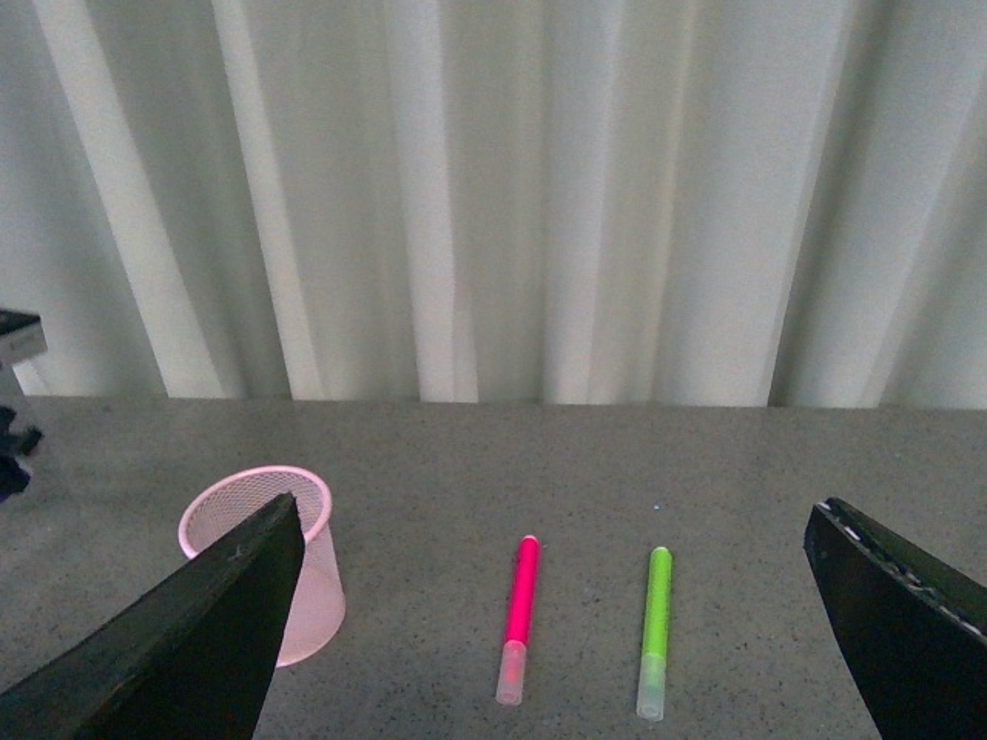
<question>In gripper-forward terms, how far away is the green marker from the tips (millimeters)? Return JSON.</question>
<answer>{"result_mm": 235}</answer>
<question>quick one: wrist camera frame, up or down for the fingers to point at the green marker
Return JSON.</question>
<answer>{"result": "down"}</answer>
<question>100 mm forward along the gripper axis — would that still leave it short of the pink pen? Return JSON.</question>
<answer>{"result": true}</answer>
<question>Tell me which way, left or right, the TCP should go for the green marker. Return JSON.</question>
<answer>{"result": "right"}</answer>
